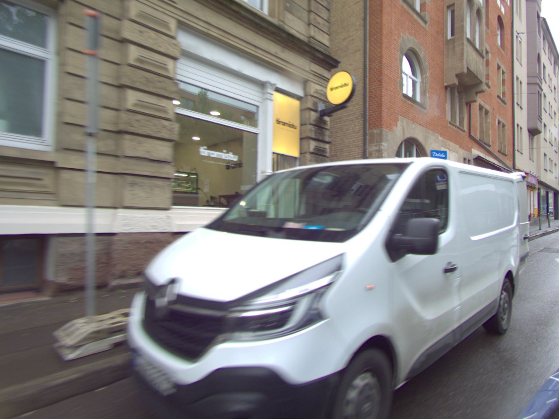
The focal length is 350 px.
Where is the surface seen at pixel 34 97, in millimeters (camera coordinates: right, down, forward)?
(-3510, -1539, 4980)

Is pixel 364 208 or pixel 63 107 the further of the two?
pixel 63 107

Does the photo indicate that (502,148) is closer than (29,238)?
No

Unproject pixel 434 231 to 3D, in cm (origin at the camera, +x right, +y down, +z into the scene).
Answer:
(131, 18, 292)

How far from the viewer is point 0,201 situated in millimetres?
4441

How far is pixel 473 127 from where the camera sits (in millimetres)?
17778

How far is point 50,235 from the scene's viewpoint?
486cm

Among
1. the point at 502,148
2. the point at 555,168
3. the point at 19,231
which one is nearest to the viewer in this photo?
the point at 19,231

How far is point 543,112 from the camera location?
29.2 metres

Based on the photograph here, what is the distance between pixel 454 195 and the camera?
3.01 metres

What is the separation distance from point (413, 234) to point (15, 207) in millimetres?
4860

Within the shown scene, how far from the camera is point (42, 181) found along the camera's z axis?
4735 millimetres

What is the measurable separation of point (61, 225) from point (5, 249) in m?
0.78

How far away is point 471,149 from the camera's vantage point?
57.3 ft

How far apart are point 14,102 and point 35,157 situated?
2.81 ft

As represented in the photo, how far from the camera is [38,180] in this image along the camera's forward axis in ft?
15.5

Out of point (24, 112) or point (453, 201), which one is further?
point (24, 112)

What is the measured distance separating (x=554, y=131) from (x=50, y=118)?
43564 mm

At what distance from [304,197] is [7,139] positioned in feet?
13.4

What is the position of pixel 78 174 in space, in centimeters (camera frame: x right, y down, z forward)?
(-289, -49, 501)

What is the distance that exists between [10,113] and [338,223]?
495 centimetres

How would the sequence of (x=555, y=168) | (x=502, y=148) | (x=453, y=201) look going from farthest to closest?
(x=555, y=168) > (x=502, y=148) > (x=453, y=201)

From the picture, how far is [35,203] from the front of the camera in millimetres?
4695
